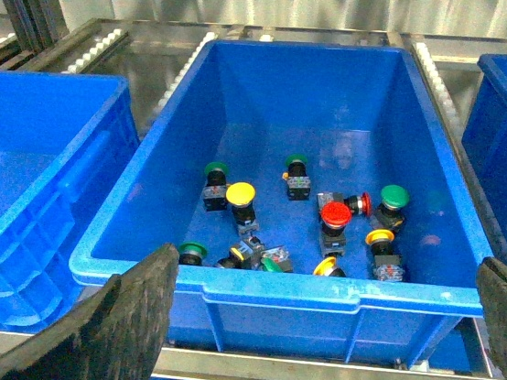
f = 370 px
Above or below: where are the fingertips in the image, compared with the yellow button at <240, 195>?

below

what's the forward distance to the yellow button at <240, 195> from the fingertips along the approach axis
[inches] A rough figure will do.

14 in

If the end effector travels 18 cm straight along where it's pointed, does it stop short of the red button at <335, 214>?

yes

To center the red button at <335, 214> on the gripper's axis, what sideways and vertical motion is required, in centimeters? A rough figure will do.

right 5 cm; down 21 cm

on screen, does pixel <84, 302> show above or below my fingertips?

below

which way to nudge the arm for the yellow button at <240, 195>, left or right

left

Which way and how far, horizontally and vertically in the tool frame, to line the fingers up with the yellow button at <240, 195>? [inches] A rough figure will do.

left 3 in; down 8 in

